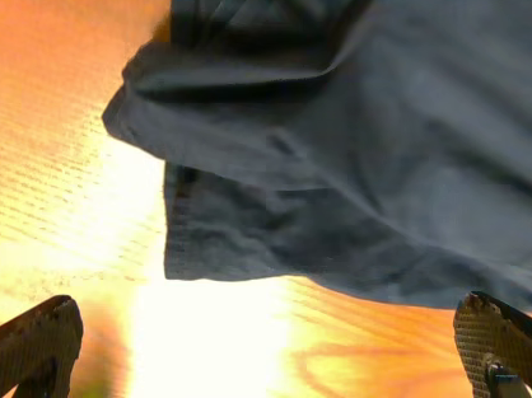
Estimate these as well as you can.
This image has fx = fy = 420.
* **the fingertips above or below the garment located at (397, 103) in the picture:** below
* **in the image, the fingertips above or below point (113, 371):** above
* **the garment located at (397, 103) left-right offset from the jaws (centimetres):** 7.9 right
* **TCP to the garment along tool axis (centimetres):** 17.5
